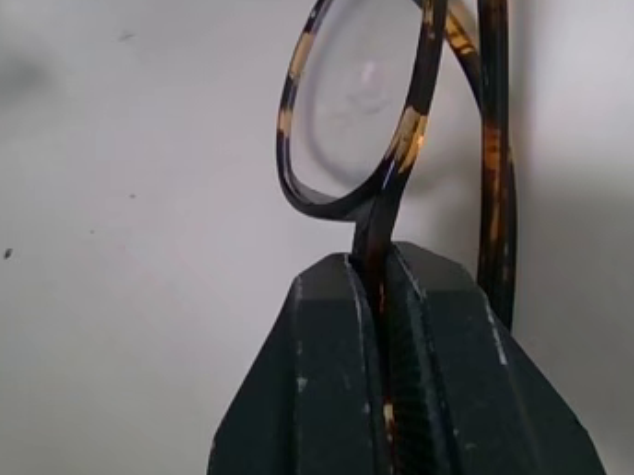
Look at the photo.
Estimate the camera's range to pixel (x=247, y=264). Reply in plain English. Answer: 144 millimeters.
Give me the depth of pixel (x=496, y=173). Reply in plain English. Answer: Close to 111 millimeters.
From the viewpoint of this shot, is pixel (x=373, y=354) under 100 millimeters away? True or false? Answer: True
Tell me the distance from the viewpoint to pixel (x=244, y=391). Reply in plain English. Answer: That's 69 millimeters.
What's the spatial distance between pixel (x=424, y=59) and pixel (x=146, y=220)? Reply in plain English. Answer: 82 millimeters or so.
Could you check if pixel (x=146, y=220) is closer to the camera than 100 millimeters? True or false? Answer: False
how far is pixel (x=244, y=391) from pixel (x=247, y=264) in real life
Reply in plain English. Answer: Looks like 76 millimeters.
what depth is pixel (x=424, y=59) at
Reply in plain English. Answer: The depth is 103 millimeters.
